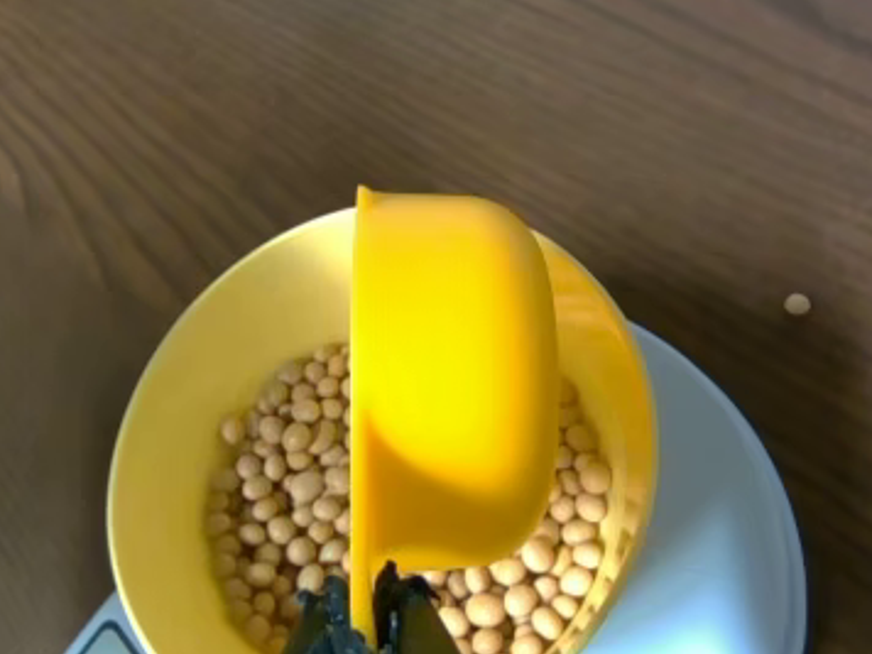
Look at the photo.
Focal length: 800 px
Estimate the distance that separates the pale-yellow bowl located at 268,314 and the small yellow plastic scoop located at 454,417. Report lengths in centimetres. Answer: Going straight from the pale-yellow bowl located at 268,314 to the small yellow plastic scoop located at 454,417 covers 9.9 cm.
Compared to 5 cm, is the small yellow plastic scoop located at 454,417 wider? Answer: No.
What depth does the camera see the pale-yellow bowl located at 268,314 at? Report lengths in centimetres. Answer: Along the camera's viewing axis, the pale-yellow bowl located at 268,314 is 20.1 cm out.
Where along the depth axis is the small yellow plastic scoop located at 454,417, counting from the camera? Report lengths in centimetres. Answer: From where the picture was taken, the small yellow plastic scoop located at 454,417 is about 11.0 cm away.
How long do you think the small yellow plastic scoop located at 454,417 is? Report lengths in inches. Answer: The true length of the small yellow plastic scoop located at 454,417, not its pixel size, is 2.3 in.
